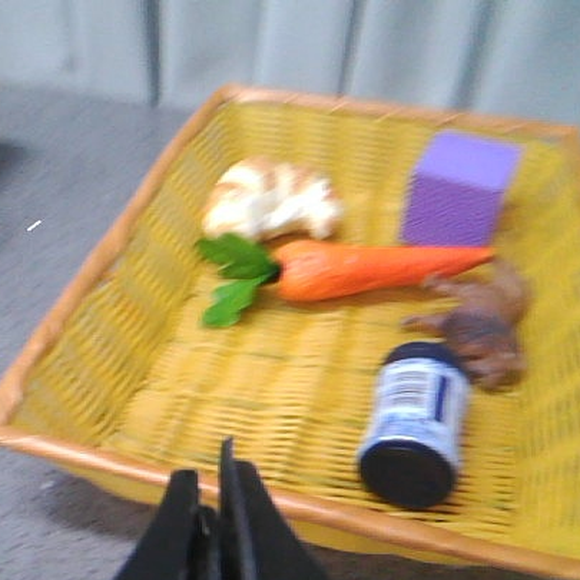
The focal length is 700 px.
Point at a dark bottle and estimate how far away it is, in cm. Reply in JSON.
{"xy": [414, 424], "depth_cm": 32.9}
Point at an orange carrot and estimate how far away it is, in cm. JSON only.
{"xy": [378, 271], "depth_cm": 45.5}
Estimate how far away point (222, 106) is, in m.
0.555
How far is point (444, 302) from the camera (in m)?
0.473
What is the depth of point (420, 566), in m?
0.331
